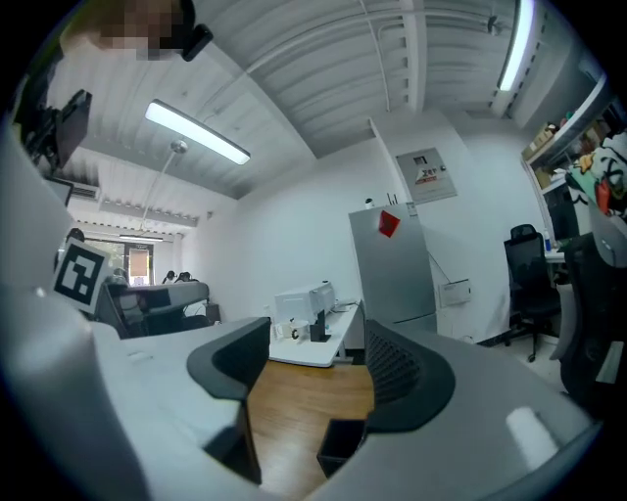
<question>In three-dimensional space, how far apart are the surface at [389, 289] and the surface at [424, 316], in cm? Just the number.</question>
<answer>33.1</answer>
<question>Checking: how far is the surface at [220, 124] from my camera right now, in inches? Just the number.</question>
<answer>47.6</answer>
